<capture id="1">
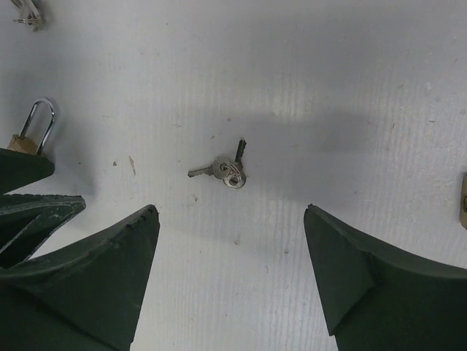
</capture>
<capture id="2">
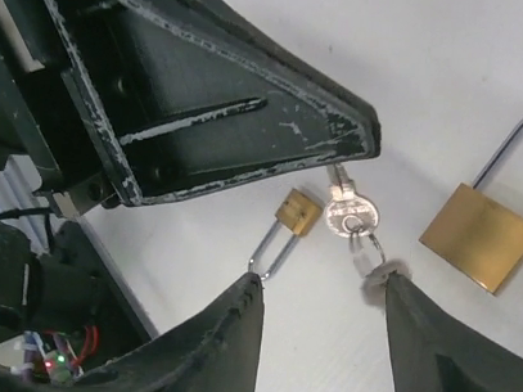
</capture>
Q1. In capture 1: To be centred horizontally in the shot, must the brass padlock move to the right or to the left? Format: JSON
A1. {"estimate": "right"}

